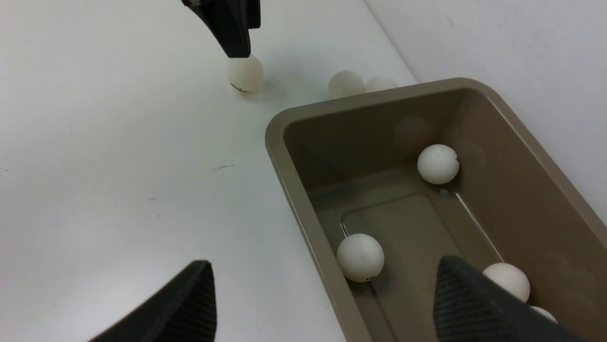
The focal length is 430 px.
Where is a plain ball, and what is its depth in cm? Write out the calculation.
Pixel: (359, 250)
Opposite edges: (350, 235), (371, 278)
Size in pixels = √((371 − 350)² + (278 − 235)²) = 48 px
Actual size ≈ 3.9 cm
Distance from the camera = focal length × actual size ÷ size in pixels = 430 × 3.9 ÷ 48 = 34.9 cm
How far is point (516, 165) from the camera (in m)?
0.381
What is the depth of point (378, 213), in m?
0.420
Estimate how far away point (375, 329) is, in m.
0.352
